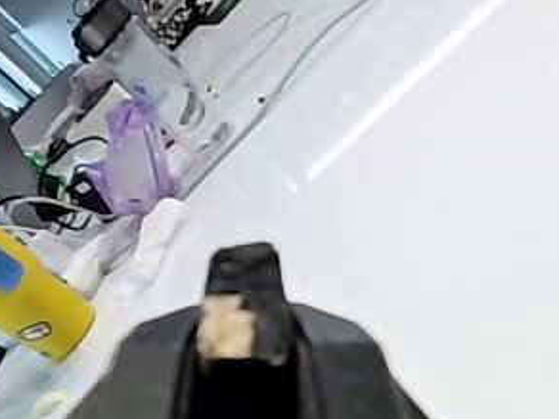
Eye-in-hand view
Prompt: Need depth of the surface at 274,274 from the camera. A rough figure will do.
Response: ~10 cm

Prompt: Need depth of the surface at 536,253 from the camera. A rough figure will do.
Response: ~23 cm

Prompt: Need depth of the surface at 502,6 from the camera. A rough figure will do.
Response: ~41 cm

